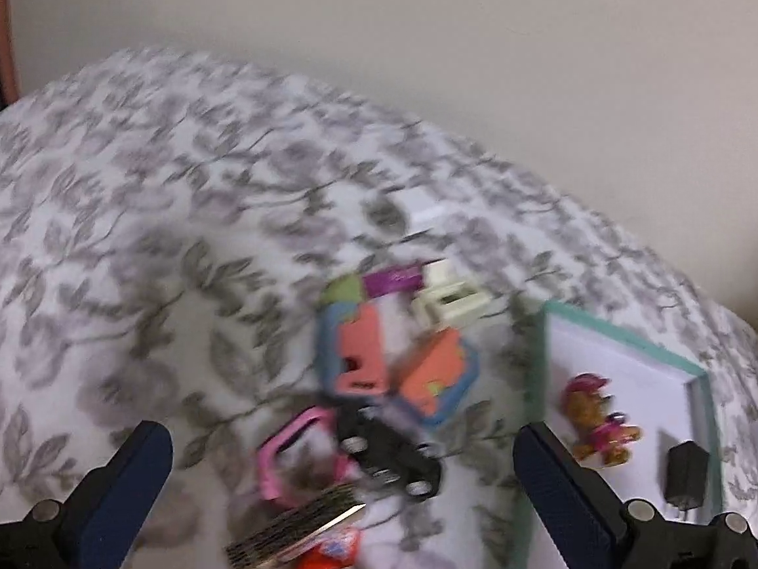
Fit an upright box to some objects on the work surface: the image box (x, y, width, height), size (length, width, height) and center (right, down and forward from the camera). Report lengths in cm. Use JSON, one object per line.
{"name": "orange blue toy block", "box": [317, 302, 72, 96], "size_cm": [6.9, 4.1, 2.1], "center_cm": [-1.9, 4.6, 26.3]}
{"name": "white eraser", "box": [422, 259, 38, 31], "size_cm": [4.9, 1.9, 2.8], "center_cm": [5.4, -0.6, 32.3]}

